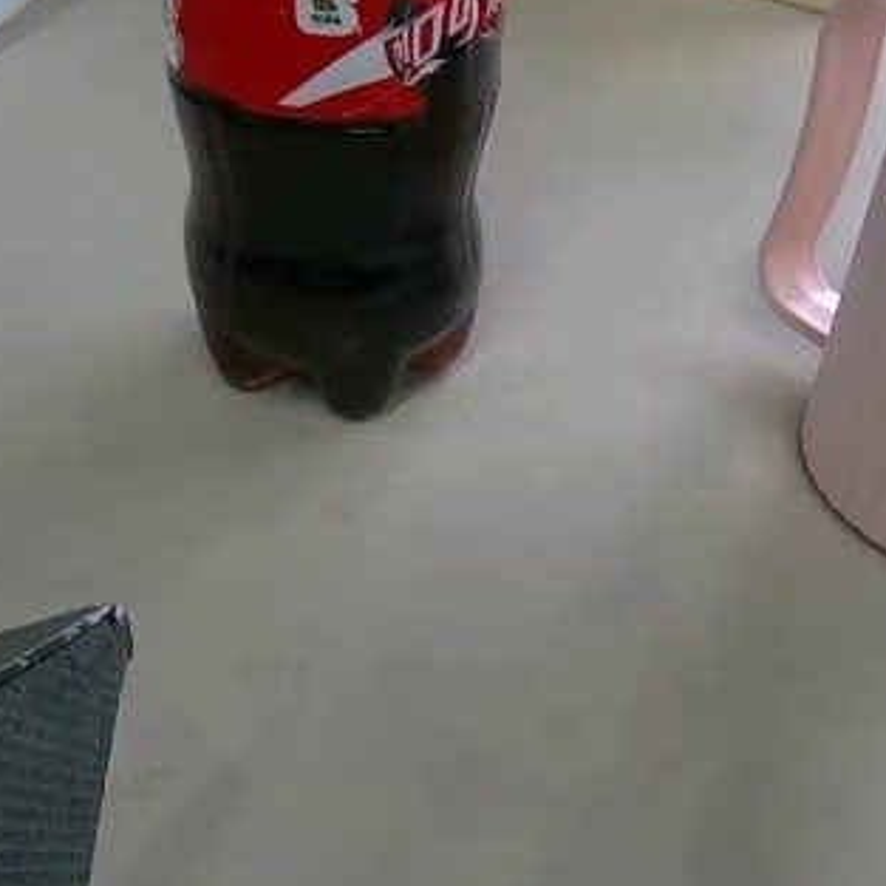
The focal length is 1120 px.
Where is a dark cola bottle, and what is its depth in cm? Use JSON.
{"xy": [335, 4], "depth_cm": 16.9}
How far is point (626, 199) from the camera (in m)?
0.284
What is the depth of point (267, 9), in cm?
17.0
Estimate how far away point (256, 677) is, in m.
0.172
